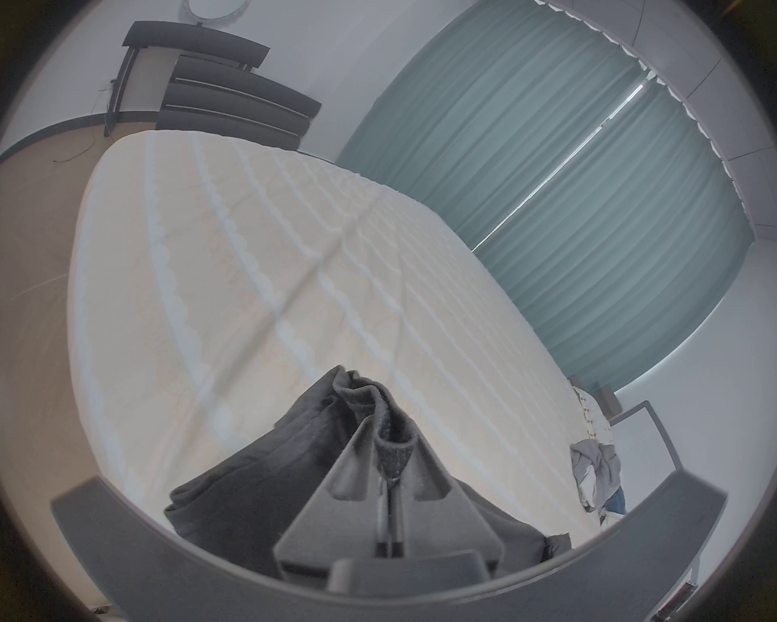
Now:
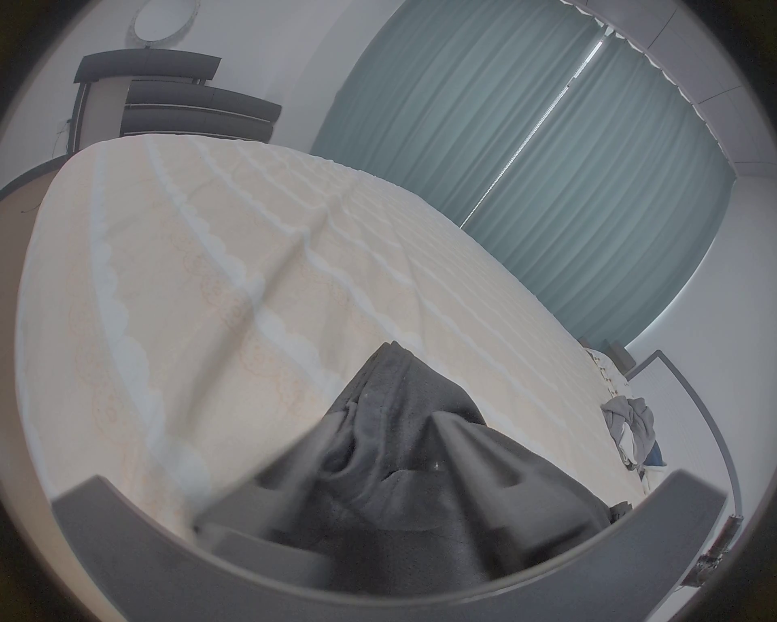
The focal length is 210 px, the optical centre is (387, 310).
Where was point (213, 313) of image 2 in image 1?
[247, 317]
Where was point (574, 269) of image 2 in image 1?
[577, 308]
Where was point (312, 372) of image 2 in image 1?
[308, 368]
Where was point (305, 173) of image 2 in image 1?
[330, 189]
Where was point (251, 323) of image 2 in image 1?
[272, 328]
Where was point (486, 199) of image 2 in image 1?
[502, 227]
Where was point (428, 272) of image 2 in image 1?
[419, 298]
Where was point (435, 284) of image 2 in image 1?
[422, 310]
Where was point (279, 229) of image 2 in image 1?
[299, 251]
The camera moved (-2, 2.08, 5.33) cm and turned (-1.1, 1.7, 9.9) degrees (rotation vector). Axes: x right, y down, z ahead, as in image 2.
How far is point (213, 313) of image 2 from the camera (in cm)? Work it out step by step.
In image 1: (247, 317)
Lens distortion: too large to triangulate
Depth by eye ≈ 9.2 cm
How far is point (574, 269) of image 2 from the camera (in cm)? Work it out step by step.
In image 1: (577, 308)
Lens distortion: too large to triangulate
Depth by eye ≈ 115.6 cm
